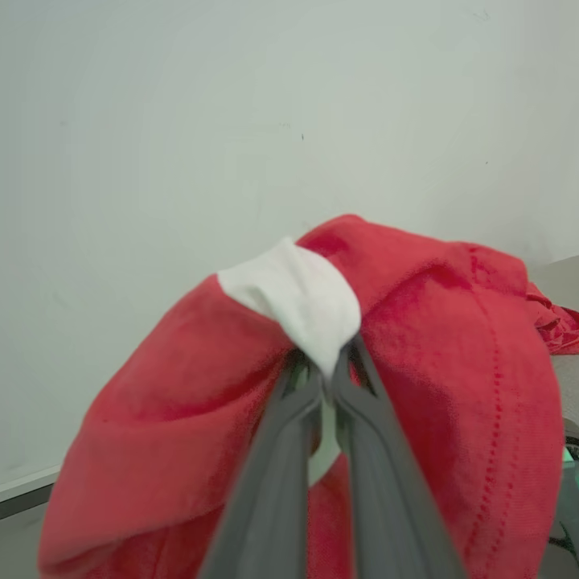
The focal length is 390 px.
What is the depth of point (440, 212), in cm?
97.1
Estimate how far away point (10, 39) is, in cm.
42.5
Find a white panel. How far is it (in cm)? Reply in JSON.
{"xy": [302, 298], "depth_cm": 9.7}
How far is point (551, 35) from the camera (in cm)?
92.6
